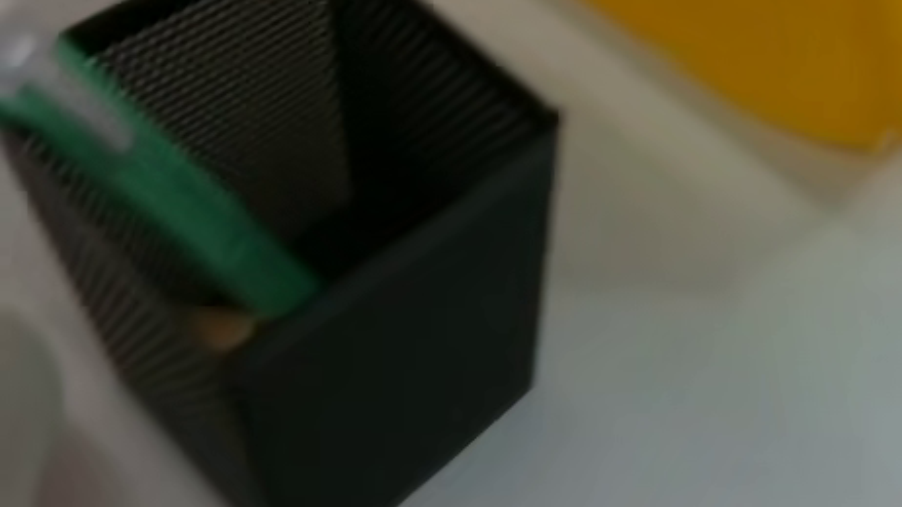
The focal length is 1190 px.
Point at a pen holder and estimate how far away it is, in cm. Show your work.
Location: (375, 141)
Opposite edges: (126, 2), (490, 422)
Size in the image = √((490 - 126)² + (422 - 2)²) = 556 px
Actual size ≈ 11.8 cm
Depth = focal length · actual size / size in the image = 1190 · 11.8 / 556 = 25.3 cm
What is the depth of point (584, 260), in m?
0.308
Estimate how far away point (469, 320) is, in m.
0.226
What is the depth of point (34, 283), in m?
0.286
